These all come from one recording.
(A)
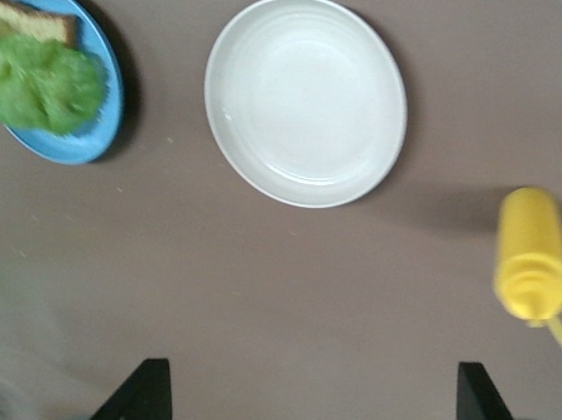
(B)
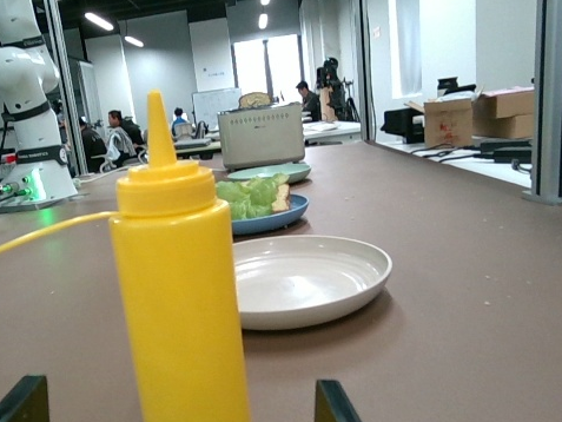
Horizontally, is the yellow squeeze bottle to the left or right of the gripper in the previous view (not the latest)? Right.
